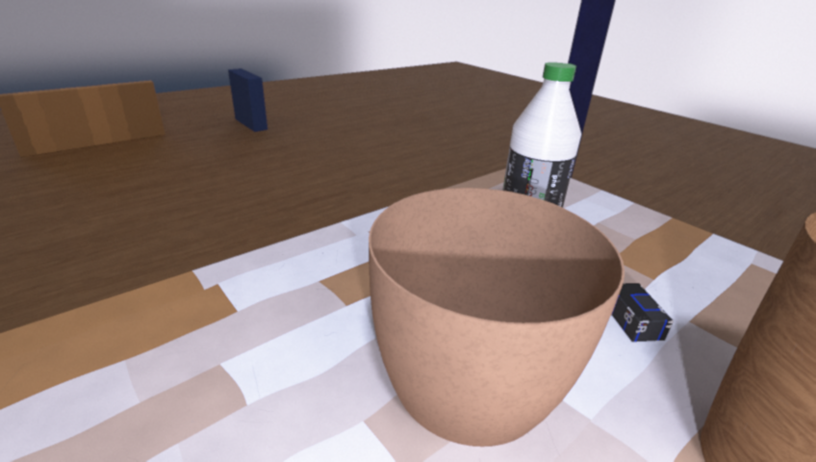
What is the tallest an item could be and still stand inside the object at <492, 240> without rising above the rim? 0.131m
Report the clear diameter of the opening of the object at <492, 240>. 0.165m
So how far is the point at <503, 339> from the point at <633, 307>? 0.245m
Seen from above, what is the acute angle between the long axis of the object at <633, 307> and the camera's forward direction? 8 deg
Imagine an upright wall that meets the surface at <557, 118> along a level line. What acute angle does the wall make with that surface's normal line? 63 deg
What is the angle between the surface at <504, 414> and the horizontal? 80 deg
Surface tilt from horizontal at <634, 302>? 0 deg
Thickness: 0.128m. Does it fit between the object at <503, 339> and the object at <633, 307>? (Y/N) N
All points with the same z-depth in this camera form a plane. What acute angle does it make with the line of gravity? 30 deg
